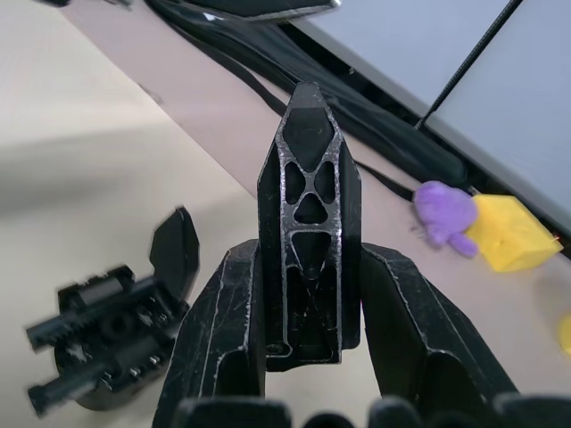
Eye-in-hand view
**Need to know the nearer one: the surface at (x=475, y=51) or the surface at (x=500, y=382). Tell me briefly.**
the surface at (x=500, y=382)

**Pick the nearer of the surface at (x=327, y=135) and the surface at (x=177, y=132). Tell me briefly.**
That would be the surface at (x=327, y=135).

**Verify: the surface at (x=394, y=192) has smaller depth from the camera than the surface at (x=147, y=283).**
No

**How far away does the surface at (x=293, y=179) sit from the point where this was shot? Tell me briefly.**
Approximately 3.3 in.

